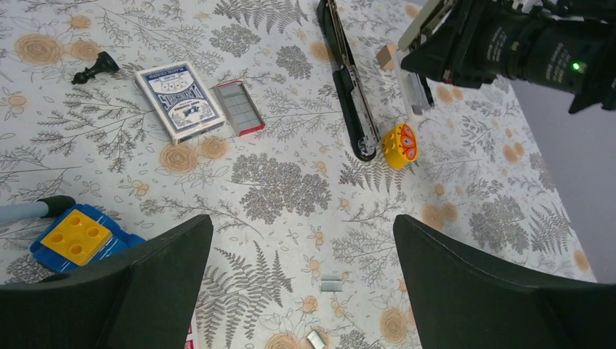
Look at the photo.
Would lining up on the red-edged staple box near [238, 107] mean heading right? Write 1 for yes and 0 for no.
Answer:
0
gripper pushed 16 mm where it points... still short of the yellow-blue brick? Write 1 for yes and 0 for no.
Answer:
1
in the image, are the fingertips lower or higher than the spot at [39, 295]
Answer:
higher
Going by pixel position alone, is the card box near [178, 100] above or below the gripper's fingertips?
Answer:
above
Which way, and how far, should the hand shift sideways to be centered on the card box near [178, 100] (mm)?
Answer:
left by 147
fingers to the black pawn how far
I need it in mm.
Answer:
323
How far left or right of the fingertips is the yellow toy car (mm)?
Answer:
right by 133
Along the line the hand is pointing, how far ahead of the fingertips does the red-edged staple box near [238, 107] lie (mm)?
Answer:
240
